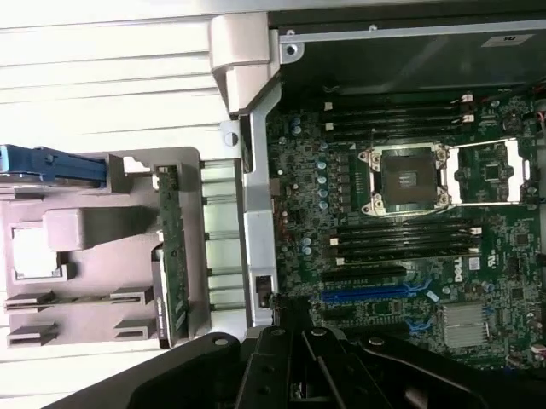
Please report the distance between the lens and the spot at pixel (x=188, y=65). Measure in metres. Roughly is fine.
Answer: 0.36 metres.
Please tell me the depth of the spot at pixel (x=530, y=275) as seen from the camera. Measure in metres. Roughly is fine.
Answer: 0.36 metres.
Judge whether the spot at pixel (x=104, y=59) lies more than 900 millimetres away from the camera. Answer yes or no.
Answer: No.
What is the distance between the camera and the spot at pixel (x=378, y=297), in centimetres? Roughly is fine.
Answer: 35 centimetres.
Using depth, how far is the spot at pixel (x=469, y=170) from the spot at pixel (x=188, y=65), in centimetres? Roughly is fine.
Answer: 32 centimetres.
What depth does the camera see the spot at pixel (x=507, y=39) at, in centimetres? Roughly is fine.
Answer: 24 centimetres.
